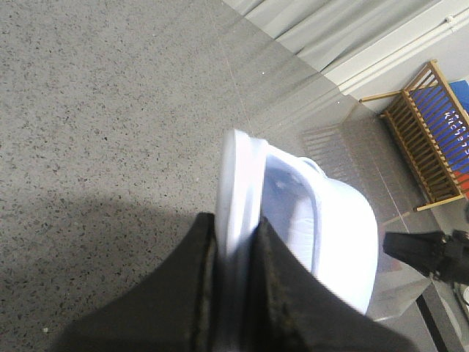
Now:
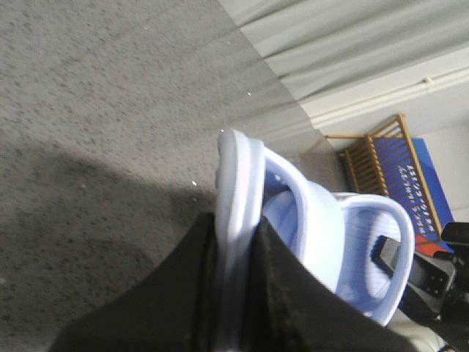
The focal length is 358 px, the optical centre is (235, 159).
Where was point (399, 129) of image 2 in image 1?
[433, 76]
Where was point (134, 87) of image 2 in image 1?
[155, 86]
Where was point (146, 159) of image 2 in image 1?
[176, 140]
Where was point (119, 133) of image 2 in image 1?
[149, 122]
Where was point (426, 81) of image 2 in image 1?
[448, 20]
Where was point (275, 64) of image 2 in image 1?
[288, 41]
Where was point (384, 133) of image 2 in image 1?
[419, 84]
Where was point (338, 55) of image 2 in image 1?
[347, 17]
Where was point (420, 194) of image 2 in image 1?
[468, 134]
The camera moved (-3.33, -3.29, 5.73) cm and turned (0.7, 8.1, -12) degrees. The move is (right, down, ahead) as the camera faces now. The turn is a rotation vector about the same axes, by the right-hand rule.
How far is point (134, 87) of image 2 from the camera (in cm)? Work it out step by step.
In image 1: (155, 86)
Lens distortion: small
Corrected for the turn = (155, 86) rotated by (-0.7, -8.1, 12) degrees = (118, 67)
Parallax in y = 67 - 87 = -20 px
Pixels from centre = 67 - 159 = -92 px
Depth = (focal length * move down - pixels from centre * move ahead) / parallax = (358 * (-3.29) - (-92) * 5.73) / (-20) = (-1177.82 - (-527.16)) / (-20) = -650.66 / (-20) = 32.5 cm
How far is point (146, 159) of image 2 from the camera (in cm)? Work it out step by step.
In image 1: (176, 140)
Lens distortion: small
Corrected for the turn = (176, 140) rotated by (-0.7, -8.1, 12) degrees = (128, 126)
Parallax in y = 126 - 159 = -33 px
Pixels from centre = 126 - 159 = -33 px
Depth = (focal length * move down - pixels from centre * move ahead) / parallax = (358 * (-3.29) - (-33) * 5.73) / (-33) = (-1177.82 - (-189.09)) / (-33) = -988.73 / (-33) = 30.0 cm
